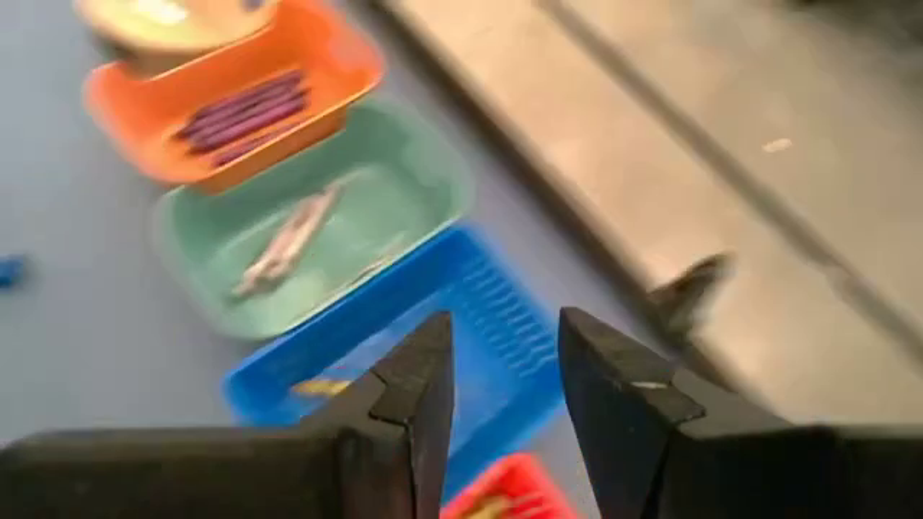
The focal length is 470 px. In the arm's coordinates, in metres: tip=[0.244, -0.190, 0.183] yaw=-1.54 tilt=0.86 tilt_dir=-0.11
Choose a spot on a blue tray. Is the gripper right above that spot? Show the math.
Blue tray: at (450, 278)
Going straight down, the gripper lands at: (423, 439)
Offset right in the image ≈ 0.012 m
Offset up in the image ≈ 0.096 m
Image right, in the arm's axes = (cos(yaw), sin(yaw)) = (cos(-1.54), sin(-1.54)) = (0.031, -1.000)
Image up, in the arm's axes = (-sin(yaw), cos(yaw)) = (1.000, 0.031)
Move = offset right × image right + offset up × image up = 0.012 × (0.031, -1.000) + 0.096 × (1.000, 0.031) = (0.096, -0.009) m
Target = tip + move = (0.244, -0.190) + (0.096, -0.009) = (0.340, -0.199) m
Distance to move = √(0.096² + (-0.009)²) = 0.096 m
Lined up (within 0.02 m)? 0.096 ≥ 0.02, so no
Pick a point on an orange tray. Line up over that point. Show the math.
Orange tray: at (142, 108)
Going straight down, the gripper lands at: (423, 439)
Offset right in the image ≈ -0.196 m
Offset up in the image ≈ 0.193 m
Image right, in the arm's axes = (cos(yaw), sin(yaw)) = (cos(-1.54), sin(-1.54)) = (0.031, -1.000)
Image up, in the arm's axes = (-sin(yaw), cos(yaw)) = (1.000, 0.031)
Move = offset right × image right + offset up × image up = -0.196 × (0.031, -1.000) + 0.193 × (1.000, 0.031) = (0.187, 0.202) m
Target = tip + move = (0.244, -0.190) + (0.187, 0.202) = (0.431, 0.012) m
Distance to move = √(0.187² + 0.202²) = 0.275 m
Already lined up (within 0.02 m)? 0.275 ≥ 0.02, so no
